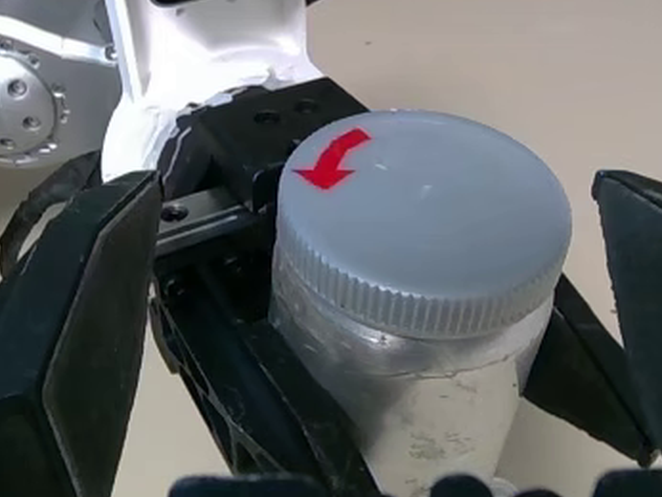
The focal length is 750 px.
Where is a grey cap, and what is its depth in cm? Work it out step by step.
Location: (425, 226)
Endpoints: (277, 218), (570, 231)
Apparent size = √((570 − 277)² + (231 − 218)²) = 293 px
Real size ≈ 4.8 cm
Distance from the camera = focal length × real size ÷ apparent size = 750 × 4.8 ÷ 293 = 12.3 cm
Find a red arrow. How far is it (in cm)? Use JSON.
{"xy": [326, 172], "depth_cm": 13.2}
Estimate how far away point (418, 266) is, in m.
0.115
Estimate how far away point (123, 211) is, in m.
0.104
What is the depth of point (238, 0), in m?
0.174
